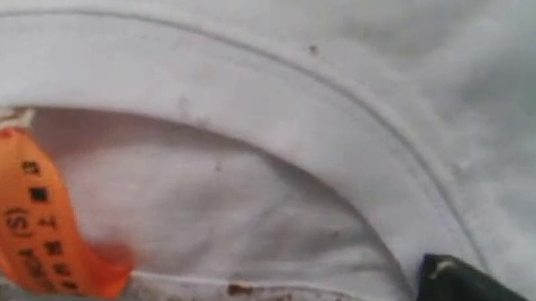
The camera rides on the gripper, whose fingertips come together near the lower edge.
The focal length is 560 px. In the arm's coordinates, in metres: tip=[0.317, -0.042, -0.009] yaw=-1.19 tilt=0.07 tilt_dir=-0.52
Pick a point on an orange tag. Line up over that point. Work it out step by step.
Orange tag: pixel (27, 216)
Where the gripper would land: (203, 294)
Gap right in the picture ≈ -0.030 m
Gap up in the picture ≈ 0.027 m
Picture right, in the arm's axes = (cos(yaw), sin(yaw)) = (cos(-1.19), sin(-1.19)) = (0.372, -0.928)
Picture up, in the arm's axes = (-sin(yaw), cos(yaw)) = (0.928, 0.372)
Move = gap right · picture right + gap up · picture up = -0.030 · (0.372, -0.928) + 0.027 · (0.928, 0.372) = (0.014, 0.038) m
Target = tip + move = (0.317, -0.042) + (0.014, 0.038) = (0.331, -0.004) m
Distance to move = √(0.014² + 0.038²) = 0.040 m
Lined up already (within 0.02 m)? 0.040 ≥ 0.02, so no
